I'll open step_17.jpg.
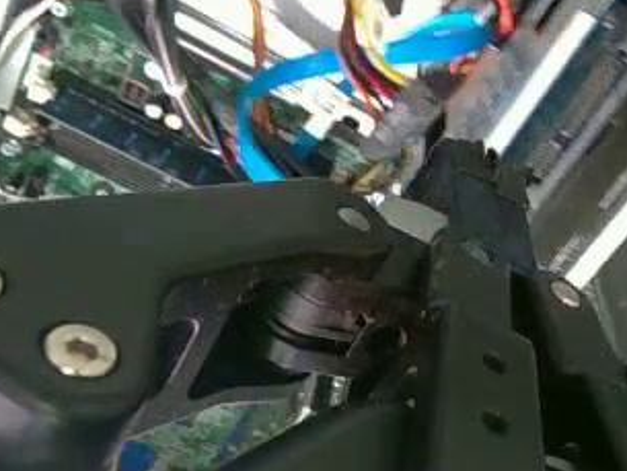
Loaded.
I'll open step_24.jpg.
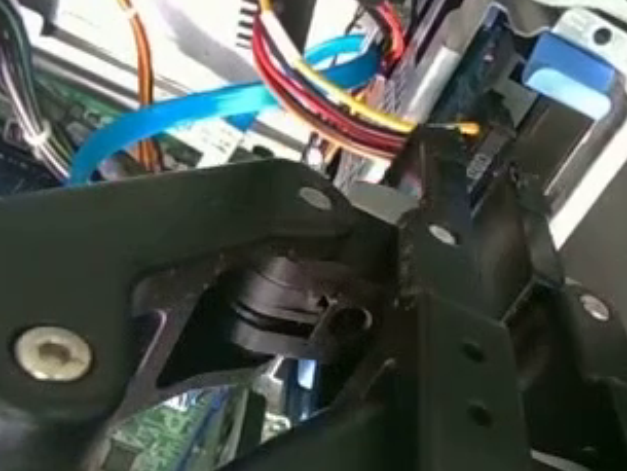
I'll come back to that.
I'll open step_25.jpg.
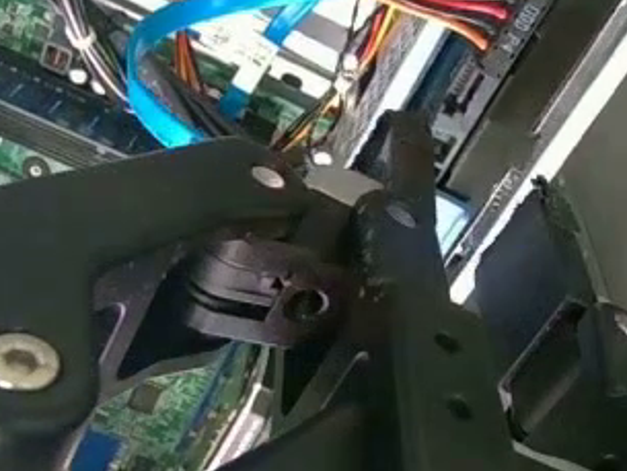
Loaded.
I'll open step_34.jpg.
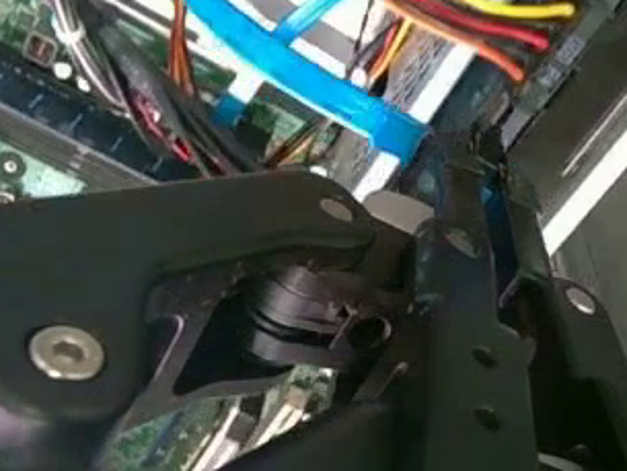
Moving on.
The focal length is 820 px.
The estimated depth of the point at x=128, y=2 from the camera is 0.314 m.
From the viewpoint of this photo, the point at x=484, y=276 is 0.111 m away.
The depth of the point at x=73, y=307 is 0.077 m.
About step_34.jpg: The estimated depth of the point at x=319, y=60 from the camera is 0.318 m.
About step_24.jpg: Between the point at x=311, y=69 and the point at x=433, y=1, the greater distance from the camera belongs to the point at x=433, y=1.
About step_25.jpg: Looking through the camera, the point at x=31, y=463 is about 0.067 m away.
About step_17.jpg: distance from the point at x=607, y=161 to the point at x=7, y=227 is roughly 0.155 m
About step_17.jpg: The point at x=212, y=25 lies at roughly 0.347 m from the camera.
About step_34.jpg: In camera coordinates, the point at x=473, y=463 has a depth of 0.073 m.
